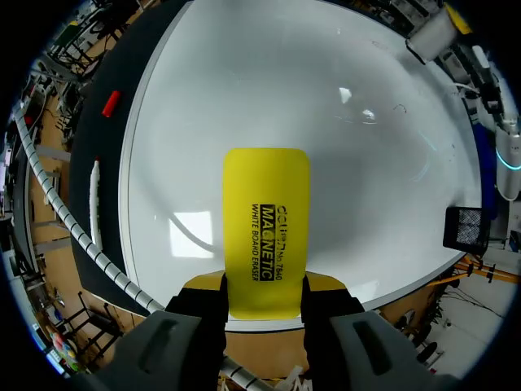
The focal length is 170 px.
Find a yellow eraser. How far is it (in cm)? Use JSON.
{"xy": [266, 179], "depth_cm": 8.6}
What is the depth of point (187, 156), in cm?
14.7
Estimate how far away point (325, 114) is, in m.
0.156
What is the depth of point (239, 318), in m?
0.088
